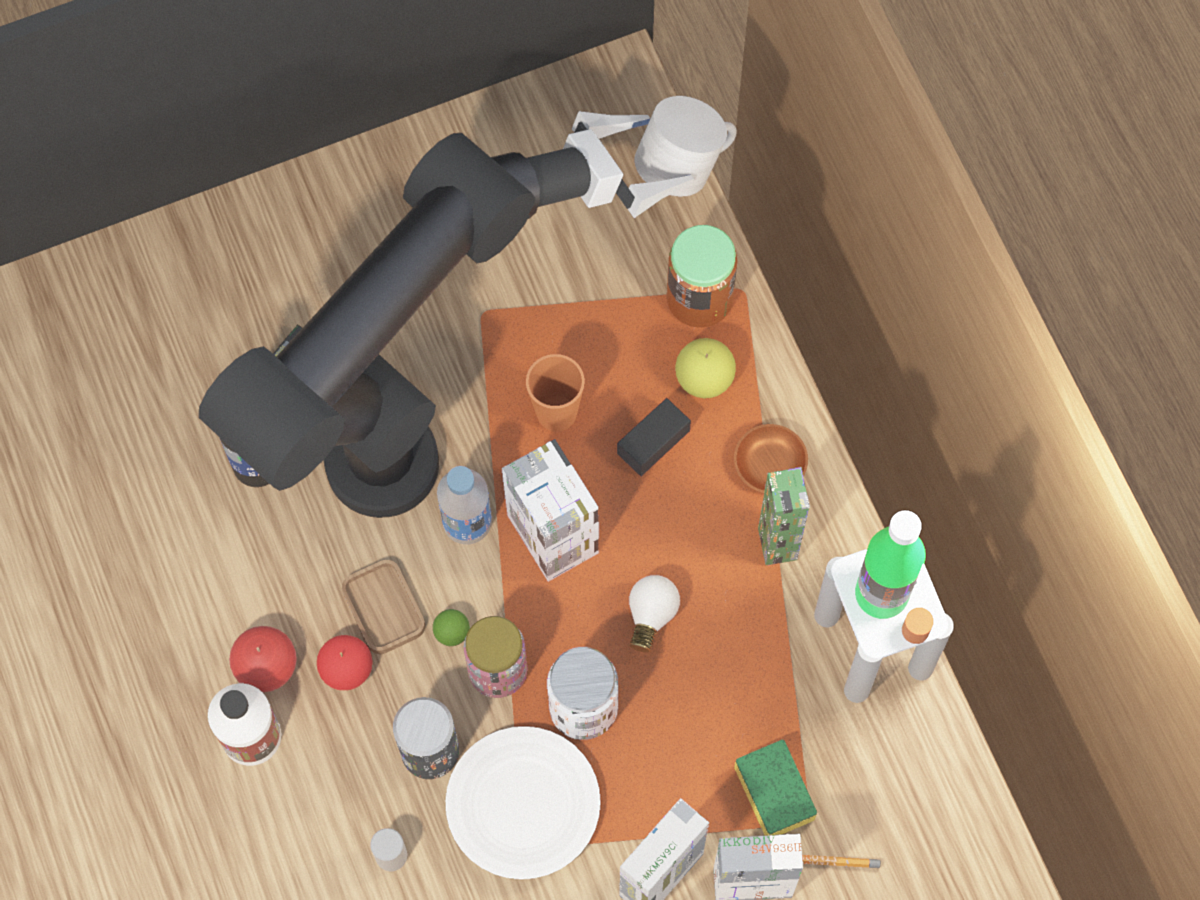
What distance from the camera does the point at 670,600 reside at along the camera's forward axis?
290.4cm

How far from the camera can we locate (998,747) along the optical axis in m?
3.521

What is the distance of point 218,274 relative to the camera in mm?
3102

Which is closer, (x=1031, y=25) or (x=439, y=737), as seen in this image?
(x=439, y=737)

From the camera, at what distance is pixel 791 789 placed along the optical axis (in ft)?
9.328

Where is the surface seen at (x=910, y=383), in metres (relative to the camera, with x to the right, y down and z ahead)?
(0.394, -0.084, 3.246)

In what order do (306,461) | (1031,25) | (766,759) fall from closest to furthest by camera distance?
(306,461)
(766,759)
(1031,25)

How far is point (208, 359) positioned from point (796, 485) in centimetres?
74.8

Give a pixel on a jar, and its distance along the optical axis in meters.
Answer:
(701, 276), 2.953 meters

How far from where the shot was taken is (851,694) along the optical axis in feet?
9.492

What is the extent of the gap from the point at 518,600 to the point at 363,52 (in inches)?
26.19

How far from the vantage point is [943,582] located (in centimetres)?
347.0

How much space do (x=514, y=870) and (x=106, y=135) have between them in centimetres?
95.5

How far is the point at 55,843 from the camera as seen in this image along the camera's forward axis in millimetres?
2864

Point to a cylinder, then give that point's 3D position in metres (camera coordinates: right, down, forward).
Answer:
(917, 625), at (0.338, 0.187, 2.726)

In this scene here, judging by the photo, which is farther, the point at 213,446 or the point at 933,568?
the point at 933,568

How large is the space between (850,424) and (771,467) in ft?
2.159

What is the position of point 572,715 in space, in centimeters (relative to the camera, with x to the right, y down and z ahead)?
(-3.0, 29.0, 279.9)

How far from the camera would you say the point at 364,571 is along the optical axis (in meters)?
2.956
